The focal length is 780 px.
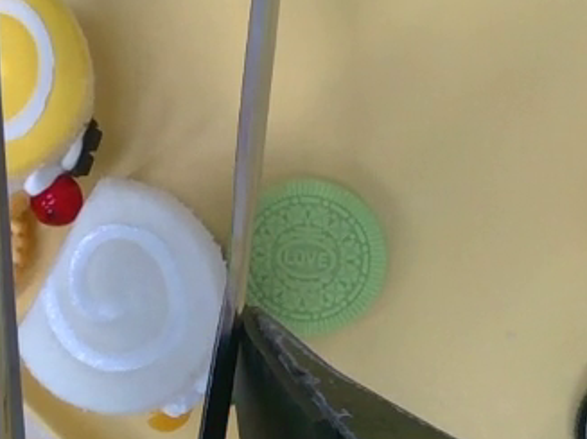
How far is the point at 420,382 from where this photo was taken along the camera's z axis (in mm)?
231

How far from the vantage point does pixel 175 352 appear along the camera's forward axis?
0.196m

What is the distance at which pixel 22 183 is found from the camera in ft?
0.637

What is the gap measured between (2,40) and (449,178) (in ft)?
0.418

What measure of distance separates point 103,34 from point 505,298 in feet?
0.450

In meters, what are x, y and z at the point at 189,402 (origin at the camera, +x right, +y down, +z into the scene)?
(-0.028, 0.048, 0.204)

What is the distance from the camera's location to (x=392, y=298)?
23.0cm

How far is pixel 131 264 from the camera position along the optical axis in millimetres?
194

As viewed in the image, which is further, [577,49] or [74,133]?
[577,49]

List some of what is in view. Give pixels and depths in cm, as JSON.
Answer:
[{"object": "white swirl roll", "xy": [124, 292], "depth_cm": 19.4}, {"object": "yellow plastic tray", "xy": [519, 15], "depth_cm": 22.8}]

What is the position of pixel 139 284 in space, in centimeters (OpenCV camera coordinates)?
(-3.9, 1.7, 19.5)

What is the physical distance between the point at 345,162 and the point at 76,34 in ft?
0.274

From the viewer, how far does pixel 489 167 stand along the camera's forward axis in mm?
229

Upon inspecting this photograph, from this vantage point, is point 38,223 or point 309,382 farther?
point 38,223

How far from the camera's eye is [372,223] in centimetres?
22.4

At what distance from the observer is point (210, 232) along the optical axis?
8.97 inches

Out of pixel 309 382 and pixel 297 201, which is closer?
pixel 309 382

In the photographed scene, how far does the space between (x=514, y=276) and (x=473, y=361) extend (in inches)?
1.02
